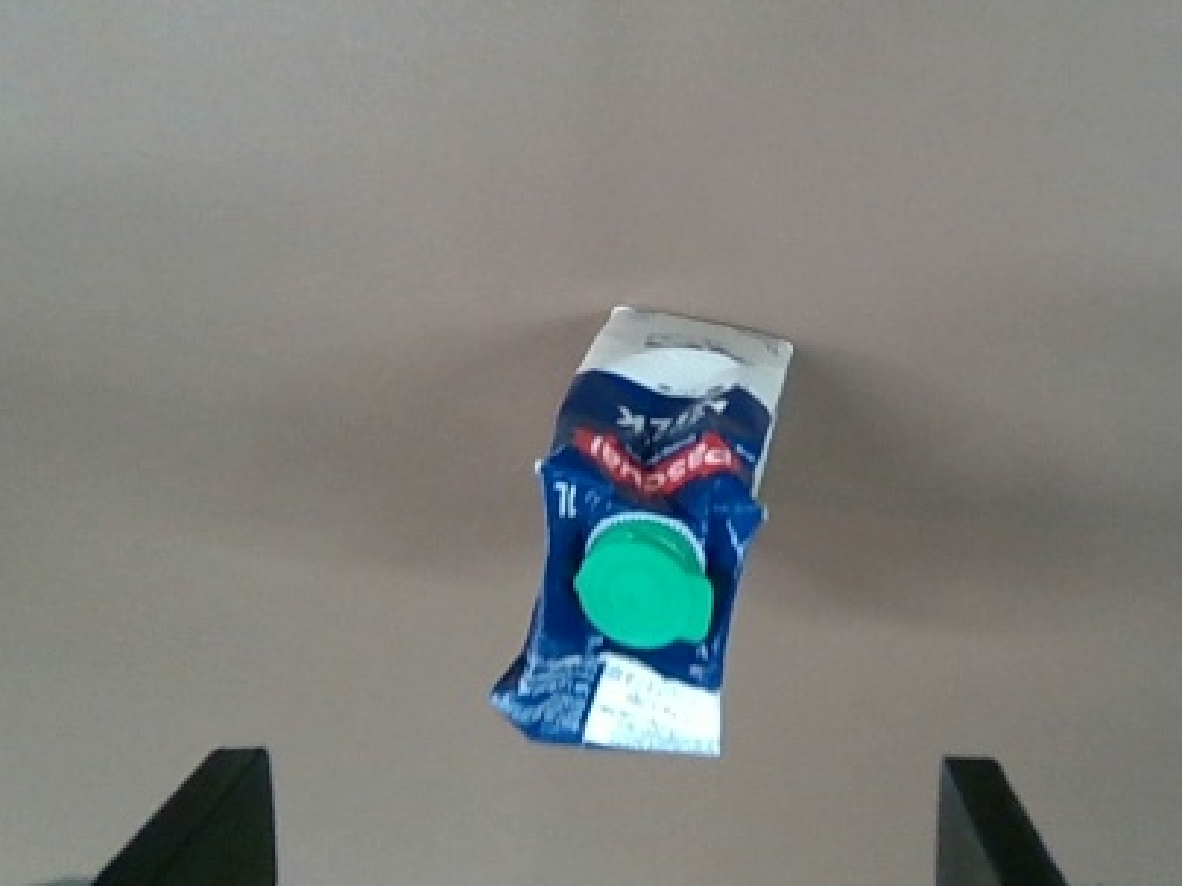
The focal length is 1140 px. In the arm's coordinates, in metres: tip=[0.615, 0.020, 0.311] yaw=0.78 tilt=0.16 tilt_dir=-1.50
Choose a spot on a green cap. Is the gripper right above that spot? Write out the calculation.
Green cap: at (642, 586)
Spot straight below the gripper: (698, 479)
Offset right in the image ≈ -0.013 m
Offset up in the image ≈ -0.021 m
Image right, in the arm's axes = (cos(yaw), sin(yaw)) = (cos(0.78), sin(0.78)) = (0.711, 0.703)
Image up, in the arm's axes = (-sin(yaw), cos(yaw)) = (-0.703, 0.711)
Move = offset right × image right + offset up × image up = -0.013 × (0.711, 0.703) + (-0.021) × (-0.703, 0.711) = (0.006, -0.024) m
New position = tip + move = (0.615, 0.020) + (0.006, -0.024) = (0.621, -0.004) m
Length of the move = √(0.006² + (-0.024)²) = 0.025 m
Lined up (within 0.02 m)? 0.025 ≥ 0.02, so no
